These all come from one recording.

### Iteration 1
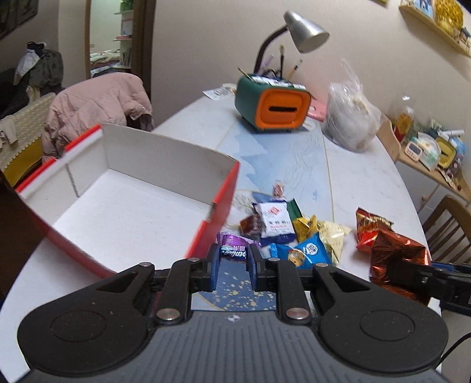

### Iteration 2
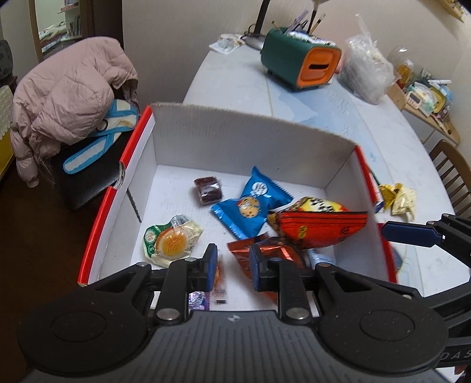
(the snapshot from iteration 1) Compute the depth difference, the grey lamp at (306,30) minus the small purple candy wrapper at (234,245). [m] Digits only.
0.405
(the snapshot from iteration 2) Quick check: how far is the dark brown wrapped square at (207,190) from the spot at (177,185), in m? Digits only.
0.052
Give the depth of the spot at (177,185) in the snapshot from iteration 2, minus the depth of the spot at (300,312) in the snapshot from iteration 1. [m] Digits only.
0.241
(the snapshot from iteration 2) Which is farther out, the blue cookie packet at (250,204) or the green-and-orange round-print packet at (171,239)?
blue cookie packet
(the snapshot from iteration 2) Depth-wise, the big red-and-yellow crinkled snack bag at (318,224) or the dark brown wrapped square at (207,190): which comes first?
big red-and-yellow crinkled snack bag
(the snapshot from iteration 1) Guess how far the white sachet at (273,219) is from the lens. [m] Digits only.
0.351
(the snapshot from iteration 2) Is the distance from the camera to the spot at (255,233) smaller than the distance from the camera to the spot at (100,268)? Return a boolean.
false
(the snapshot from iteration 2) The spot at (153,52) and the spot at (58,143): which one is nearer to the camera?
spot at (58,143)
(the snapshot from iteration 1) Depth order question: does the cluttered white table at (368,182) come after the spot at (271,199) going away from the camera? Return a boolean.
true
